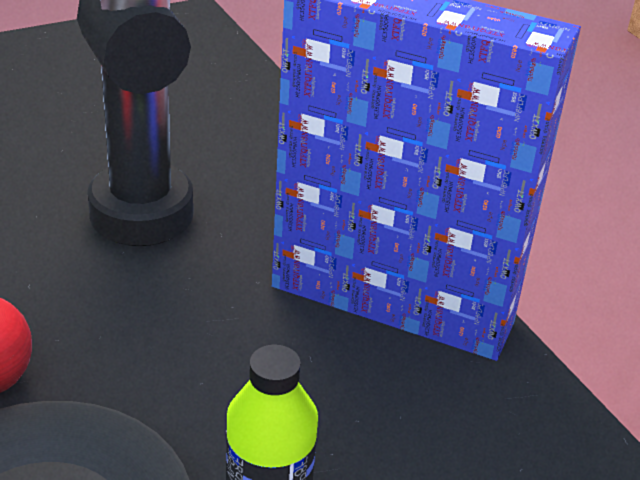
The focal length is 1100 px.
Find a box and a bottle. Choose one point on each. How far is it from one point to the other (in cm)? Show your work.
Box: pixel (416, 159), depth ≈ 81.1 cm
Bottle: pixel (272, 421), depth ≈ 65.9 cm
Difference across the image ≈ 19.5 cm
Depth difference = 81.1 − 65.9 = 15.2 cm
Total distance = √(difference across the image² + depth difference²) = √(19.5² + 15.2²) = 24.7 cm
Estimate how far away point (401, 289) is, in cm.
88.7
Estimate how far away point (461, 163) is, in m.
0.80
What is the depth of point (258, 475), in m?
0.68
